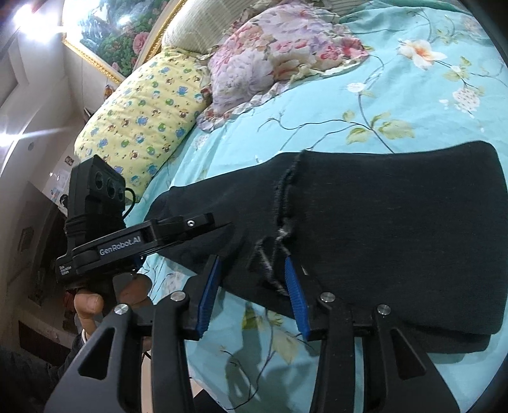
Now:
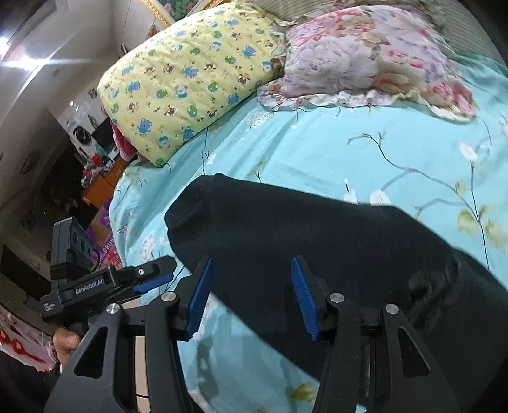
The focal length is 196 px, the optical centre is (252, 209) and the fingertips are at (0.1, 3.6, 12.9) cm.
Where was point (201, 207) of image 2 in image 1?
[165, 212]
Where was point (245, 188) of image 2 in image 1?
[190, 188]
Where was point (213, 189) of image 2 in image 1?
[169, 197]
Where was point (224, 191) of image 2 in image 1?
[176, 195]
